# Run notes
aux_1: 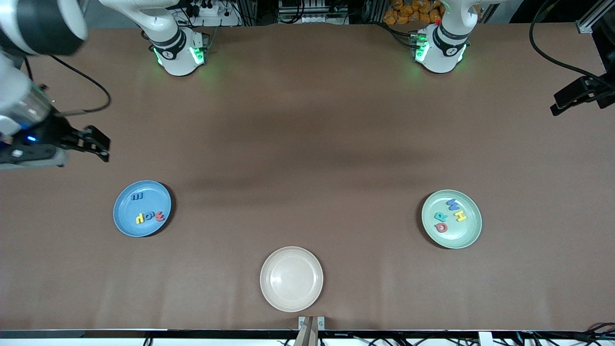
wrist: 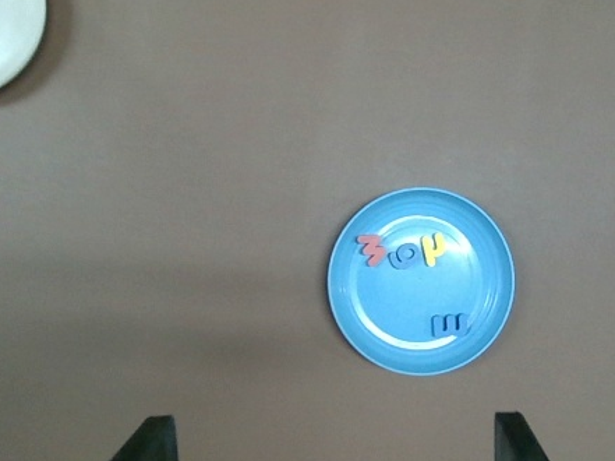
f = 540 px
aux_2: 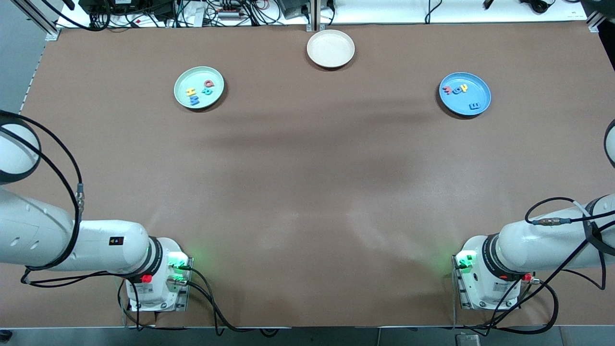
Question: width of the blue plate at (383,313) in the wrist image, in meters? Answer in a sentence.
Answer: It measures about 0.198 metres.

